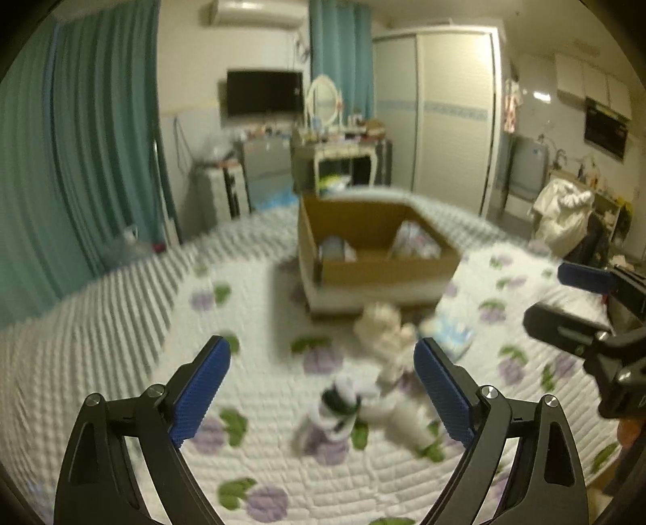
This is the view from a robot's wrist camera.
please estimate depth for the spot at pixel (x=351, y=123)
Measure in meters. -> Roughly 2.175 m from the viewpoint.
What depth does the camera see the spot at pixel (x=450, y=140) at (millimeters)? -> Roughly 1839 mm.
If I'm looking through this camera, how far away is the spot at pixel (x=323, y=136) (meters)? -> Approximately 1.936 m.
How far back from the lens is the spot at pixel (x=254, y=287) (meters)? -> Close to 0.368 m.
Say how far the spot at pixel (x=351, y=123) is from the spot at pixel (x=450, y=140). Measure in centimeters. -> Looks like 98.6 cm.
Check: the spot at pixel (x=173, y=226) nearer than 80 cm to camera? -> No
